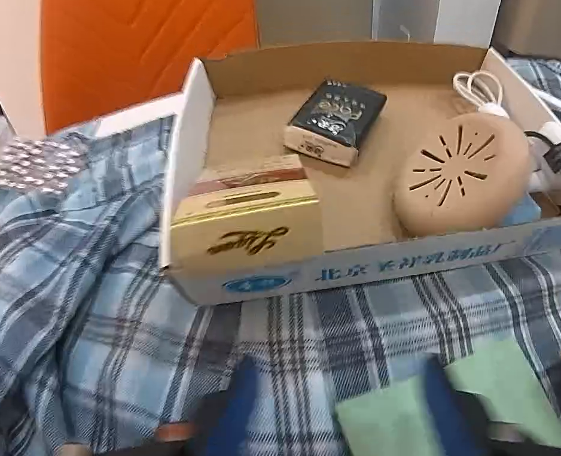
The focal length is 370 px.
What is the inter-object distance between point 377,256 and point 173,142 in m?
0.13

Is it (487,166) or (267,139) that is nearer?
(487,166)

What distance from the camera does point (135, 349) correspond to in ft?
0.56

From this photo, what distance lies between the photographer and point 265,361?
0.16 meters

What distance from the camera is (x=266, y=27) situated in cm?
86.0

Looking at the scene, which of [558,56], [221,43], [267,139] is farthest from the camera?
[558,56]

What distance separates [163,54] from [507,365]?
1.701 feet

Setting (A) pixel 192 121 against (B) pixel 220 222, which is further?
(A) pixel 192 121

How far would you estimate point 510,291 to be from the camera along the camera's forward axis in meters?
0.16

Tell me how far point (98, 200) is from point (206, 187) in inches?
4.55

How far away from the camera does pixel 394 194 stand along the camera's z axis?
200mm

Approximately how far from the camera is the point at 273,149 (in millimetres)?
243

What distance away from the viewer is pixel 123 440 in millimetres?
140

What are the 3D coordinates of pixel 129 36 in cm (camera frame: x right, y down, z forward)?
(-22.3, -27.1, 44.0)

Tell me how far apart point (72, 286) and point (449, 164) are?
0.21 metres

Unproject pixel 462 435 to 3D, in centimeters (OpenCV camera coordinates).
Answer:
(3.8, 4.5, 6.3)

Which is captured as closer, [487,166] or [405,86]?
[487,166]

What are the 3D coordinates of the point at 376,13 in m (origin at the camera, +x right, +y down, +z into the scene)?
(0.377, -0.957, 1.384)

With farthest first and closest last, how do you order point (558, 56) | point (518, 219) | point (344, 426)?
point (558, 56)
point (518, 219)
point (344, 426)

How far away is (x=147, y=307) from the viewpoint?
0.18 meters

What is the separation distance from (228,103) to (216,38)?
21.0 centimetres

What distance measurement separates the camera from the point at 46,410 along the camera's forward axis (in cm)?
13.5

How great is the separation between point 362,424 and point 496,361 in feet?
0.23
